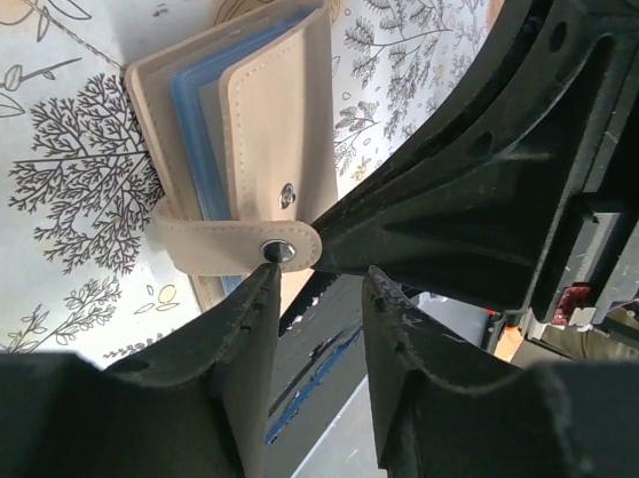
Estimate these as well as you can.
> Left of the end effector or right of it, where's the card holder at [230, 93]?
Left
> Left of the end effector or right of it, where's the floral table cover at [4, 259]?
Left
